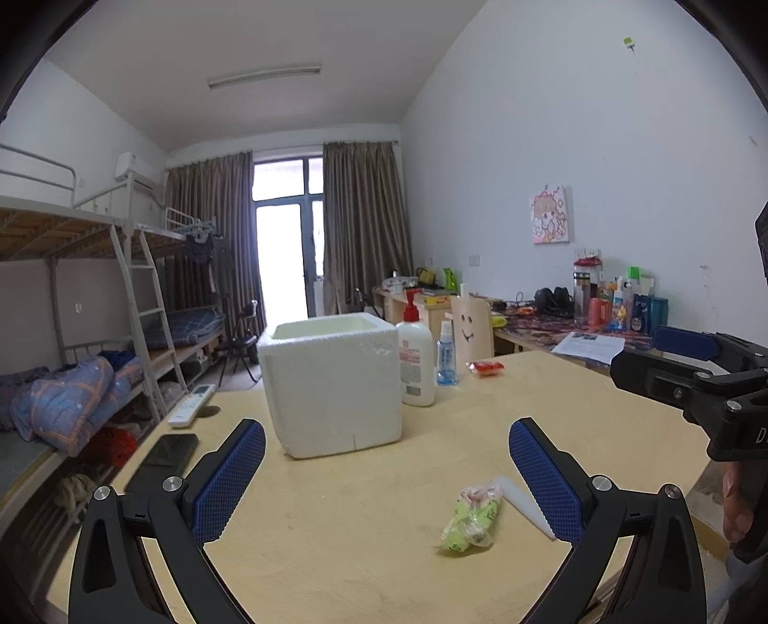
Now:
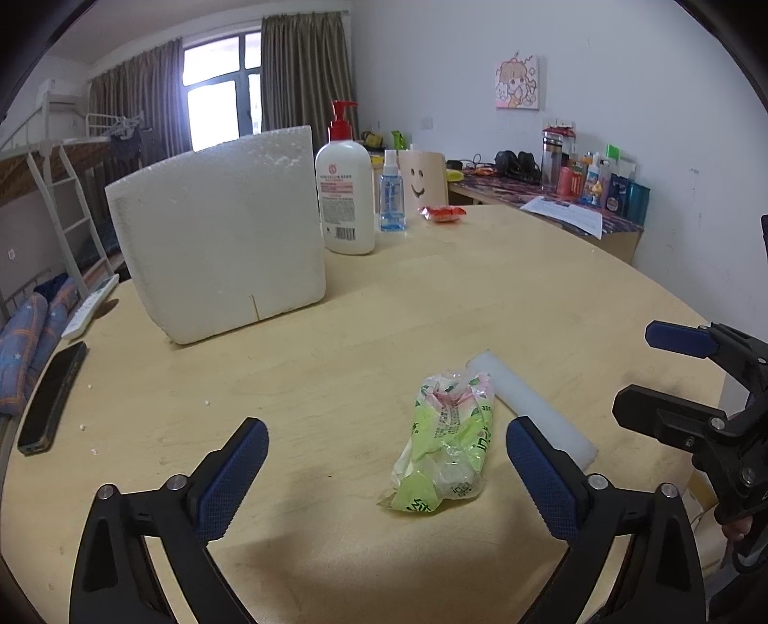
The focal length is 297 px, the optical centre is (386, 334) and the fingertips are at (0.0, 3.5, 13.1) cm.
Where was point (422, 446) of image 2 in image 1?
[459, 518]
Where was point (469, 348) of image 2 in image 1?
[494, 472]
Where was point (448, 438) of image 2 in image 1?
[472, 513]
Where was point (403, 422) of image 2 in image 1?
[449, 512]
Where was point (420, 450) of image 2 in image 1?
[458, 519]
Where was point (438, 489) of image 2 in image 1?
[465, 538]
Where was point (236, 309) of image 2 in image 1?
[340, 441]
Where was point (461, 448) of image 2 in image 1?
[478, 517]
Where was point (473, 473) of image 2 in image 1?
[483, 529]
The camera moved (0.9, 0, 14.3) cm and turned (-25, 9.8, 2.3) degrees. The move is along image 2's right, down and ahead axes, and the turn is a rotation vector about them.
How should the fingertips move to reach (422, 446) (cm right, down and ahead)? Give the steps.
In image 1: (459, 518)
Lens distortion: too large to triangulate
Depth ≈ 12.6 cm
Right of the camera ≈ 1.6 cm
Down from the camera ≈ 5.0 cm
From the fingertips = (right, down, depth) − fingertips = (1.6, 5.0, 12.6) − (0.0, 3.5, 13.1) = (1.6, 1.5, -0.5) cm
Is that point where the fingertips would close? maybe
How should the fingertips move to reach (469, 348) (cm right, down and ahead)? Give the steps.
In image 1: (494, 472)
Lens distortion: too large to triangulate
Depth ≈ 22.0 cm
Right of the camera ≈ 6.3 cm
Down from the camera ≈ 1.1 cm
From the fingertips = (right, down, depth) − fingertips = (6.3, 1.1, 22.0) − (0.0, 3.5, 13.1) = (6.3, -2.4, 8.9) cm
Is that point where the fingertips would close? no
